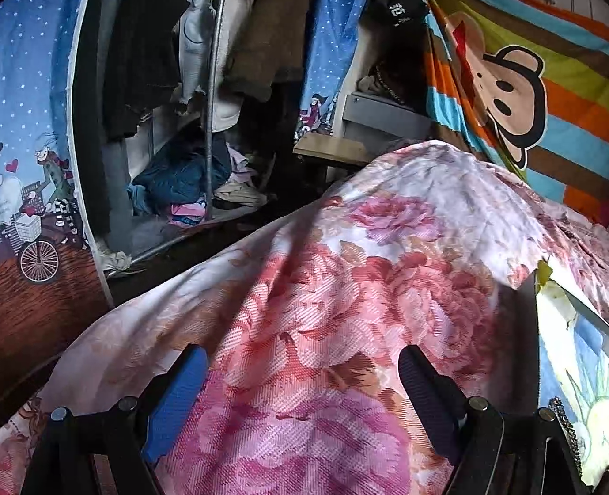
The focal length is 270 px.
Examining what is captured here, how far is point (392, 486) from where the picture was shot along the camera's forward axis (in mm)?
88

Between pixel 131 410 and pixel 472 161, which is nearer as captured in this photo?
pixel 131 410

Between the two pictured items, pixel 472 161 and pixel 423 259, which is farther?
pixel 472 161

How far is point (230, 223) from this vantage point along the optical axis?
902mm

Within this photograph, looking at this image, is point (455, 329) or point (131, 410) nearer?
point (131, 410)

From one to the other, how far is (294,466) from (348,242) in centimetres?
19.3

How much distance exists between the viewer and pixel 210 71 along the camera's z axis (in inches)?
22.37

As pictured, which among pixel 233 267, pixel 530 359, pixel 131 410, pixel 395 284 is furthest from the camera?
pixel 233 267

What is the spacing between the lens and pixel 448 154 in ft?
1.675

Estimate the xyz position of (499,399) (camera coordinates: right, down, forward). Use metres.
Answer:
(0.144, 0.106, 0.137)

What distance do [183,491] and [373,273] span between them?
210 mm

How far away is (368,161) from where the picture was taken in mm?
812

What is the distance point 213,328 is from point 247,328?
2.5 centimetres

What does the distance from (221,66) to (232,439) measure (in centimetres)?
76.7

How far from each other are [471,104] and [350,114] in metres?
0.587

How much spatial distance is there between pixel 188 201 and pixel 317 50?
0.614 metres

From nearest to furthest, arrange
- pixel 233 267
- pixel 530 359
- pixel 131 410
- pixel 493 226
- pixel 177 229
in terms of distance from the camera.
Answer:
pixel 131 410 < pixel 530 359 < pixel 233 267 < pixel 493 226 < pixel 177 229

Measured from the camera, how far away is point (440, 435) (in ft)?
0.207

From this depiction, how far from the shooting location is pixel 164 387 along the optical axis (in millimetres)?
75

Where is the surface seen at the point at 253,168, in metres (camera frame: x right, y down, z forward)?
(-0.200, -0.315, 1.038)

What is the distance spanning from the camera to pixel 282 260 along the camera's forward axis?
23.5cm

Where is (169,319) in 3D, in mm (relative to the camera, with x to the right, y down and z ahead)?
(-103, 53, 183)

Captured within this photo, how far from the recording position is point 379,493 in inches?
3.39
